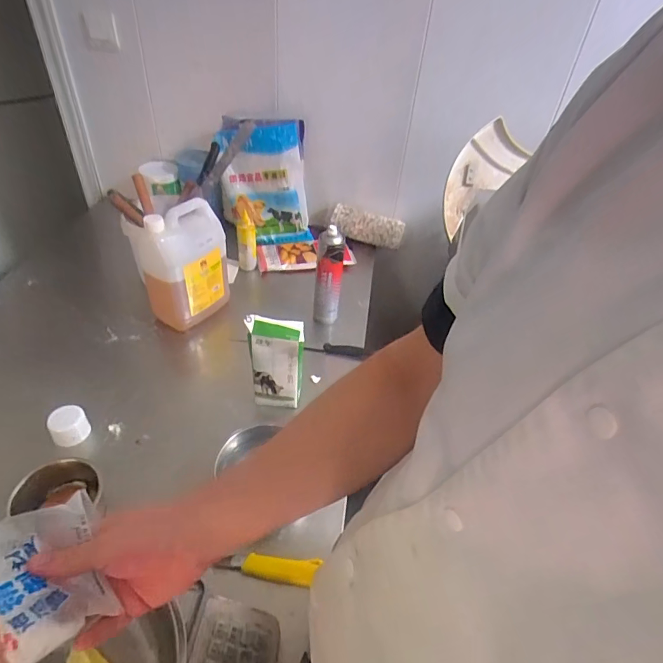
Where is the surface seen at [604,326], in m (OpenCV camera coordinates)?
(0.113, -0.002, 0.183)

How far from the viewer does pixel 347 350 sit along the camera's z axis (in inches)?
44.93

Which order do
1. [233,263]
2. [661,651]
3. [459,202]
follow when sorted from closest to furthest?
1. [661,651]
2. [459,202]
3. [233,263]

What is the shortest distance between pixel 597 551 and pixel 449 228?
3.734 feet

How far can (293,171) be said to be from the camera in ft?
4.541

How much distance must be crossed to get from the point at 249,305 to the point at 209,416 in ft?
1.646

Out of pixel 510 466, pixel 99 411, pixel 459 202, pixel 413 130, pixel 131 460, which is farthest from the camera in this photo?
pixel 413 130

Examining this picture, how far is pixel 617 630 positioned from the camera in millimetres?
162

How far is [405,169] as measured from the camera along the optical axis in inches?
66.28

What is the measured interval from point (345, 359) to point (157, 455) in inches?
19.22

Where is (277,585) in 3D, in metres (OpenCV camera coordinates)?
(-0.087, 0.407, 0.708)

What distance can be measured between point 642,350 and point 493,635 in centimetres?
14.4

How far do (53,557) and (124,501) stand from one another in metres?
0.397

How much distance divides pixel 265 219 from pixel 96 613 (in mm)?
1215

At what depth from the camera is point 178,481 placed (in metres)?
0.811

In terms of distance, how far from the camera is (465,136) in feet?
5.584

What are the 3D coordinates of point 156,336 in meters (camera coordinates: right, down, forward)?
(-0.433, 0.012, 1.096)

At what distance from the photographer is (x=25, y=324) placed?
1.061m

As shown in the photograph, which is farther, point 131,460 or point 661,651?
point 131,460

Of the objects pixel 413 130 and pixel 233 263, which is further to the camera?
pixel 413 130

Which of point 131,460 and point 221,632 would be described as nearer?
point 221,632

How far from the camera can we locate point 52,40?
1.260m

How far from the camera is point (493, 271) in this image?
0.260 metres
